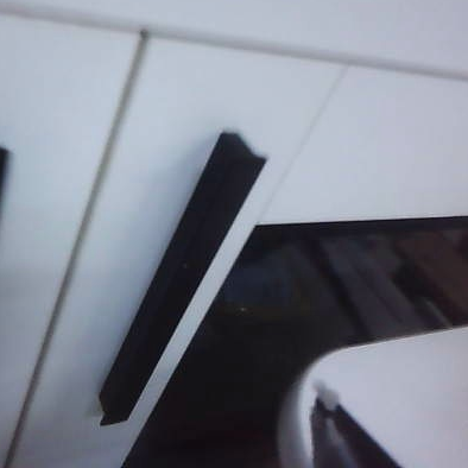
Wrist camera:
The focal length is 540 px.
Input: What is the distance between the camera and the handle located at (232, 171) (inches)? No need to be exact. Just the number.
Output: 6
